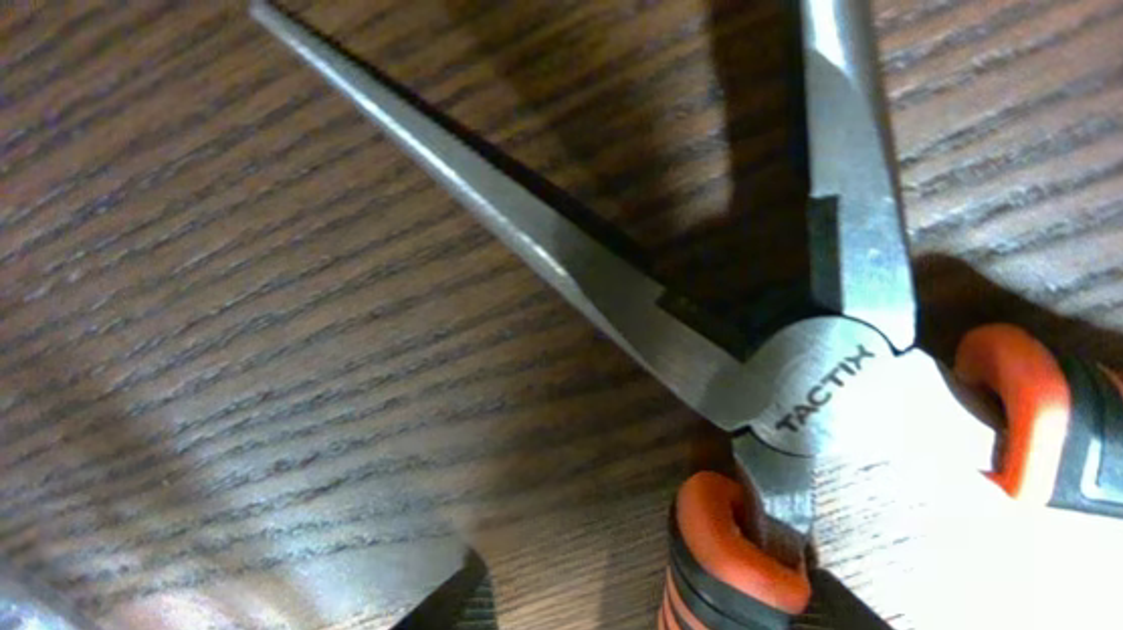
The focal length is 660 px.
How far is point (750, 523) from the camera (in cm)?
7.6
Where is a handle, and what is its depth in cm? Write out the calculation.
Location: (734, 598)
Edge pixels: (663, 595), (793, 614)
Size in pixels = sqrt((793 - 663)^2 + (614 - 595)^2) = 131 px
True size: about 1.6 cm
Depth = focal length * true size / size in pixels = 660 * 1.6 / 131 = 8.1 cm
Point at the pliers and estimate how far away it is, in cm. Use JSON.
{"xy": [823, 394], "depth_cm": 6.5}
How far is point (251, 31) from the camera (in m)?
0.062
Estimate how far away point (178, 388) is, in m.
0.080
